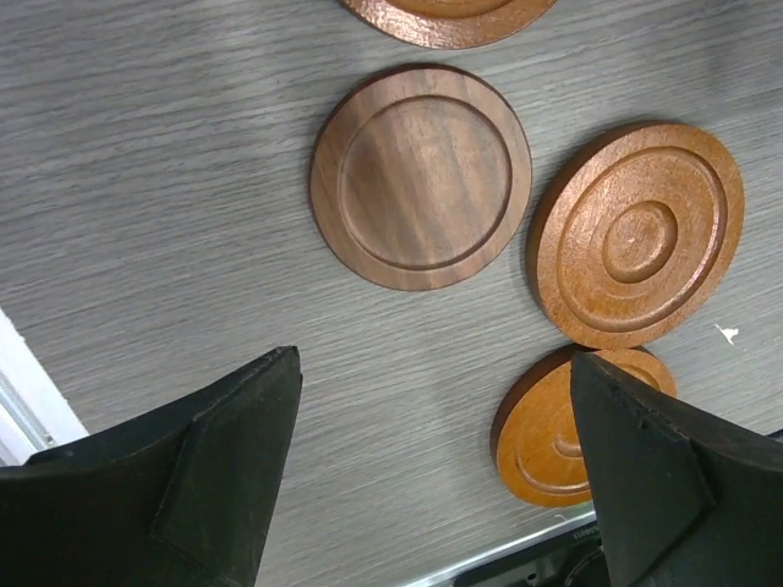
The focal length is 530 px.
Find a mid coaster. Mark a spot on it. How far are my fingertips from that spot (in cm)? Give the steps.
Where the fingertips would meet: at (434, 360), depth ≈ 14.9 cm
Mid coaster: at (422, 165), depth ≈ 20.6 cm
Ahead = object depth - fingertip depth = 20.6 - 14.9 = 5.7 cm
Right of the fingertips ≈ -0.5 cm
Down from the fingertips ≈ -6.9 cm
Straight-line distance = sqrt(ahead^2 + right^2 + down^2) = sqrt(5.7^2 + (-0.5)^2 + (-6.9)^2) = 9.0 cm
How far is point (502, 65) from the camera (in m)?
0.202
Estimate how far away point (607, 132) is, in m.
0.226
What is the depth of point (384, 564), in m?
0.311
